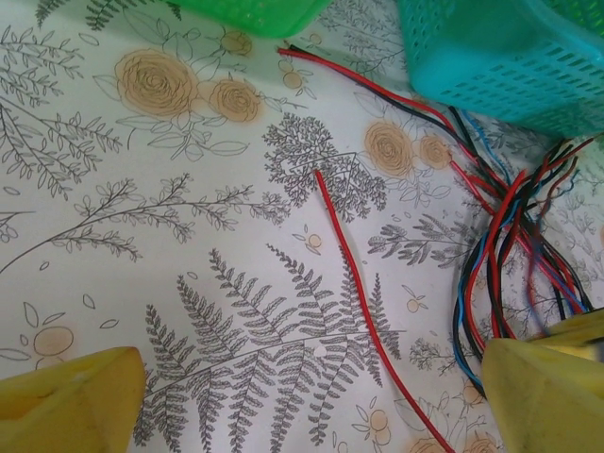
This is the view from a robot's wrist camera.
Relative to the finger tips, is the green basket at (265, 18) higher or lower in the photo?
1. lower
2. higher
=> 2
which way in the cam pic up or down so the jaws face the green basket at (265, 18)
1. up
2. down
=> 1
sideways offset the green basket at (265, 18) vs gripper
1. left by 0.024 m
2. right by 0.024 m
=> 1
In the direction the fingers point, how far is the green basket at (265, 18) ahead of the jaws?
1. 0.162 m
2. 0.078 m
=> 1
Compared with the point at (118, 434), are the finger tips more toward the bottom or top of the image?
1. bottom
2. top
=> 2
